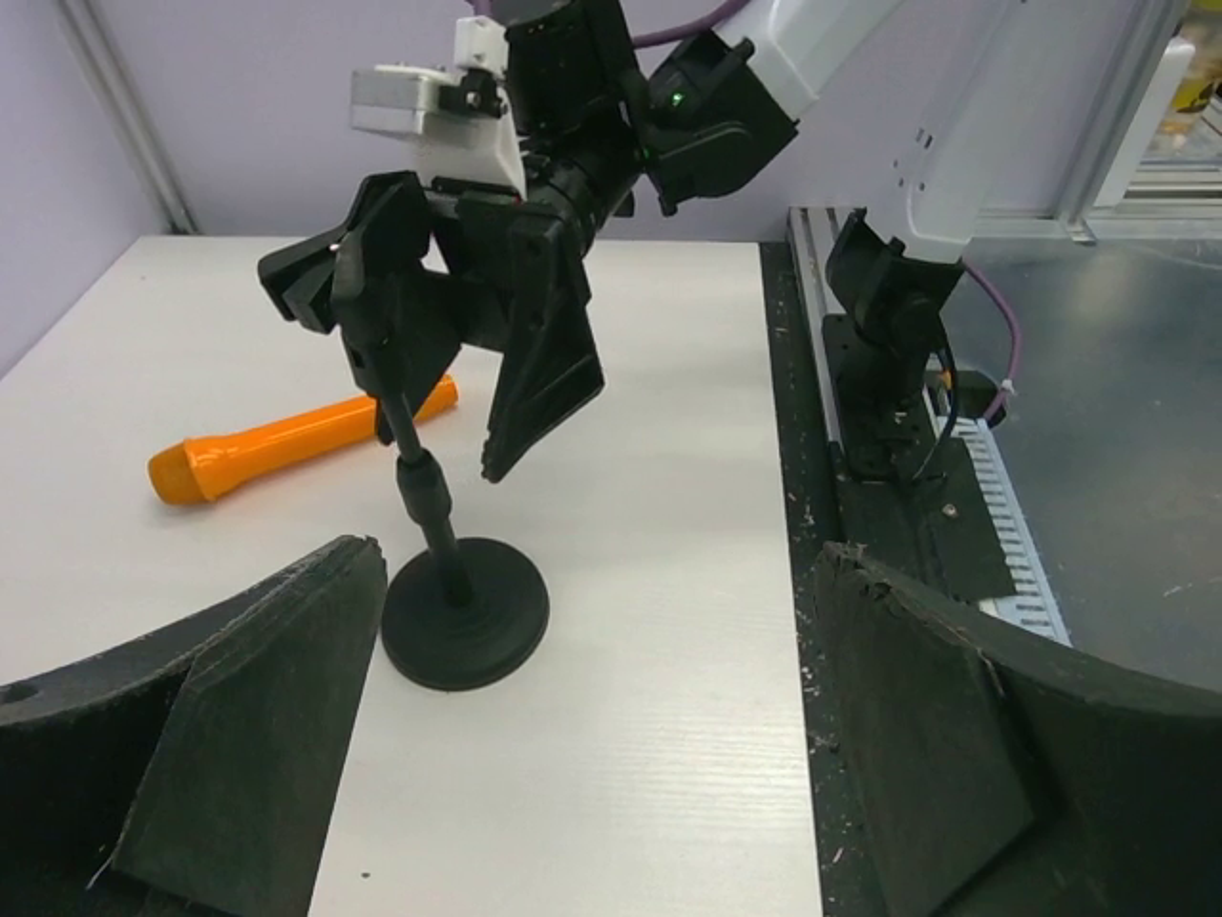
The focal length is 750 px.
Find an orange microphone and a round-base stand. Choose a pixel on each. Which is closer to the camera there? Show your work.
Orange microphone: at (193, 472), depth ≈ 53.5 cm
Round-base stand: at (451, 648), depth ≈ 45.8 cm
Depths: 45.8 < 53.5
Answer: round-base stand
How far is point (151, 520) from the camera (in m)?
0.556
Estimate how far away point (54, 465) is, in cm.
59.9
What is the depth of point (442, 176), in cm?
32.2
